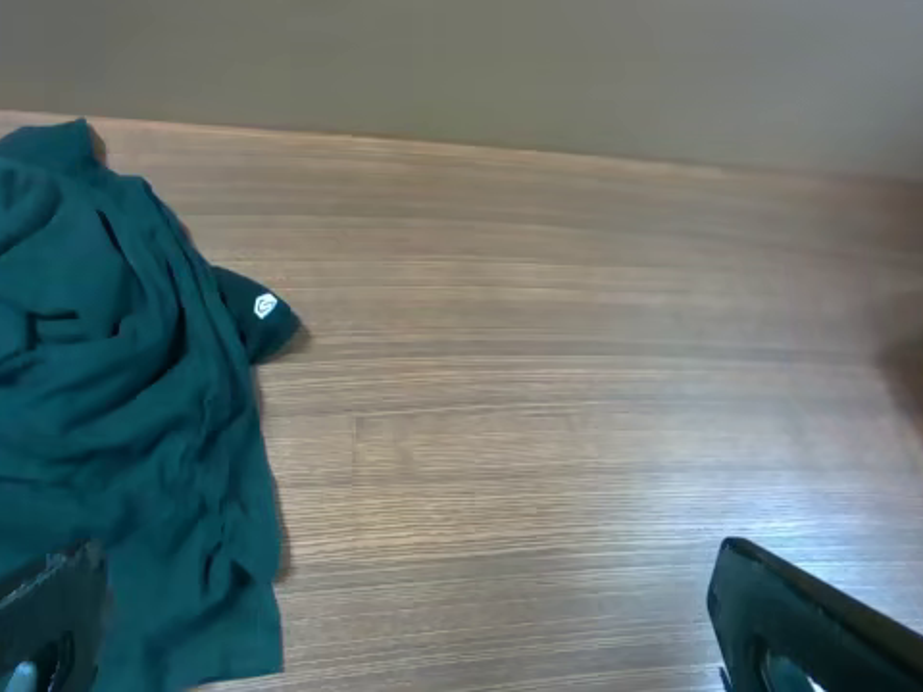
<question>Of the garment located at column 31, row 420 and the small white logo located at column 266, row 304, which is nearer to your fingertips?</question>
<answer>The garment.</answer>
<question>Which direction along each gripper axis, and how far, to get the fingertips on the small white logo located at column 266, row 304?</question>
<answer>Left: 11.0 cm, down: 10.3 cm, forward: 35.9 cm.</answer>
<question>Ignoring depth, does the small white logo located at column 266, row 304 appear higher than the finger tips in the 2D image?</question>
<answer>Yes.</answer>
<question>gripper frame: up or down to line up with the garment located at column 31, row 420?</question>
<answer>Down.</answer>
